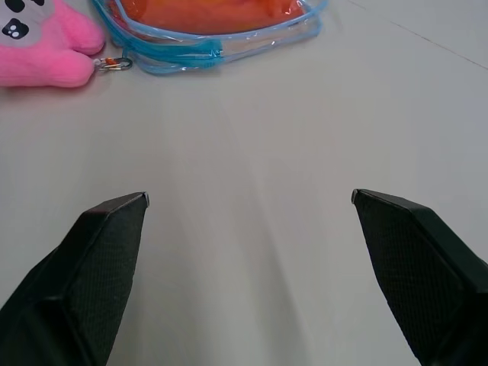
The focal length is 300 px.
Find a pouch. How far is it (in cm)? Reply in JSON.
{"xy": [222, 55], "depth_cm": 24.1}
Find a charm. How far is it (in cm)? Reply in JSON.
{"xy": [38, 38], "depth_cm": 20.7}
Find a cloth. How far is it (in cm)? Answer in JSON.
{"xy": [206, 13], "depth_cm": 26.3}
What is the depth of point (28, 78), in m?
0.203
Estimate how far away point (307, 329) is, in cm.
14.0
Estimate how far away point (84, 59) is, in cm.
22.5
